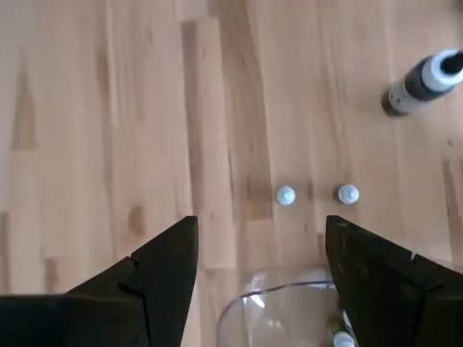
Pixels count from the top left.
If a tool must reach the white cap at (347,192) from the side facing the bottle at (439,72), is that right or left, from the camera's view?
=> Right
Sweeping a ruler's edge bottom-to-top across the picture, which object does it meet first, the bottle at (439,72) or the white cap at (347,192)?
=> The white cap
If the white cap at (347,192) is tapped gently on its left side as the camera sees it, so it shifts a bit, are the bottle at (439,72) and the white cap at (347,192) further apart or closer together afterwards?
=> Closer together
